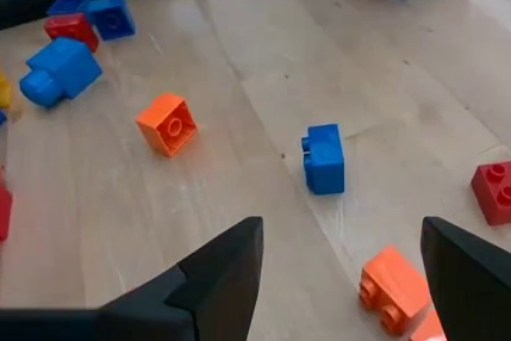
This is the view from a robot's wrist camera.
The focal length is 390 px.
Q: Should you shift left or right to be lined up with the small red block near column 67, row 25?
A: Left.
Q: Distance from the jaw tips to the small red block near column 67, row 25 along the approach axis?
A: About 26.9 cm.
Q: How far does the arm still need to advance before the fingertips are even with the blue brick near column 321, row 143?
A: About 13.0 cm.
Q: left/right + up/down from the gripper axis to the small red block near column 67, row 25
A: Left by 22.5 cm, up by 5.1 cm.
